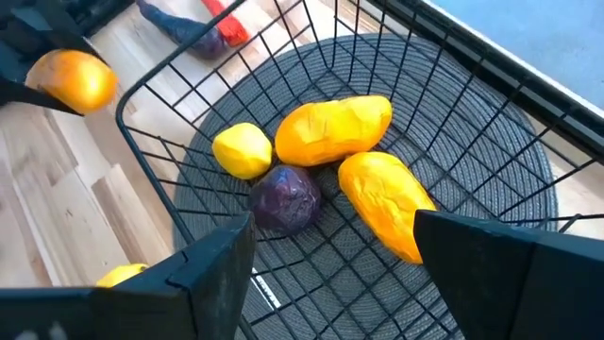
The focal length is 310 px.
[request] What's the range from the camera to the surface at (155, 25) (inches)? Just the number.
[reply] 17.5
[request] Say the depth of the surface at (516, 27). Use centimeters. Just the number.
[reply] 32.3
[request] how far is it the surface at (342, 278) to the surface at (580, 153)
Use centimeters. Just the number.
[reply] 24.6
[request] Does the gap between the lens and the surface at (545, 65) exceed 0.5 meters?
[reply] no
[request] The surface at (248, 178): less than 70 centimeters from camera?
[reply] yes
